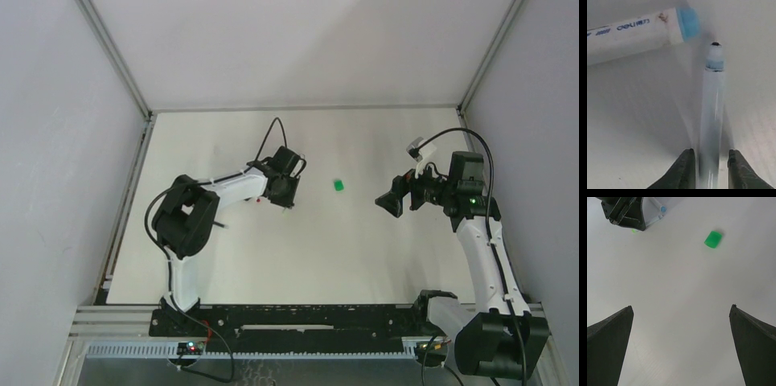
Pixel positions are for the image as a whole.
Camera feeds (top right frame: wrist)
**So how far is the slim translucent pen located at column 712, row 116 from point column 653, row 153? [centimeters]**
About 3 centimeters.

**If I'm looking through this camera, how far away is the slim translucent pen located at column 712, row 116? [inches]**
Estimated at 6 inches.

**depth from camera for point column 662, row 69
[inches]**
Around 5 inches.

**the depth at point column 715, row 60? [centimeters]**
Maybe 13 centimeters.

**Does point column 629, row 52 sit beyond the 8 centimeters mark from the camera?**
Yes

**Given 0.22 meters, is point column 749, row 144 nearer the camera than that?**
Yes

